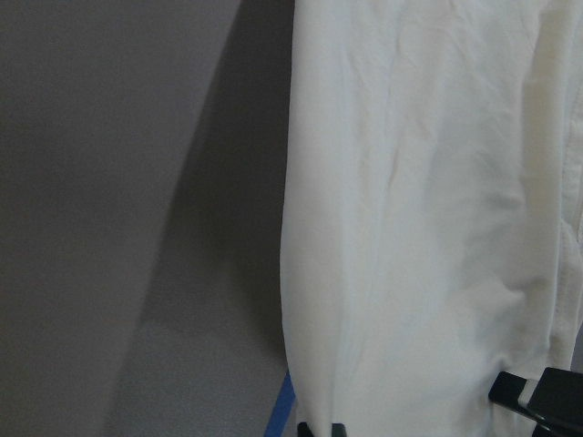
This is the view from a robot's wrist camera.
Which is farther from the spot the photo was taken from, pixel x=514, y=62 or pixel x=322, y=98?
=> pixel x=514, y=62
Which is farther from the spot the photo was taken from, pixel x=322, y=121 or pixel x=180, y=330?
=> pixel x=180, y=330
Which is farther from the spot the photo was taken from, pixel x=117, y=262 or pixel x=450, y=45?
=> pixel x=450, y=45
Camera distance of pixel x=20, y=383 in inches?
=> approx. 7.2 in
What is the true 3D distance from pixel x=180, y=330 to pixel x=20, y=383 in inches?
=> approx. 2.8 in
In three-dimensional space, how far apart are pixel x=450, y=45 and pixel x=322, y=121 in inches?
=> approx. 5.8 in
